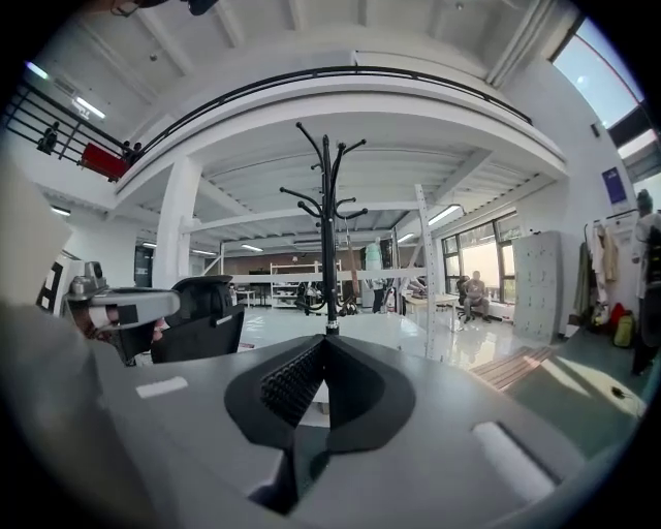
> How far into the scene is the point at (386,137), counting from the camera? Report lengths in feet.
Around 4.6 feet.
> How far is the point at (440,330) from me, looking through this camera? Report lengths in feet.
Roughly 9.7 feet from the viewpoint.
> What's the z-distance of the point at (454,209) from the camera? Report lengths in feet.
I'd estimate 7.7 feet.
> How far away from the viewer does the point at (394,345) sit? Report lengths in feet.
Around 2.7 feet.
> Of the point at (429,329) and the point at (441,181), which lies nearer to the camera?
The point at (429,329), it seems.
> please estimate depth for the point at (410,181)
Report lengths in feet.
7.3 feet from the camera.
> How far would I have to move to get from the point at (454,209) to the point at (410,181) in a straight line? Report lengths in feet.
I get 3.5 feet.
> The point at (429,329) from the point at (386,137), distance? Report lengths in feet.
roughly 6.1 feet
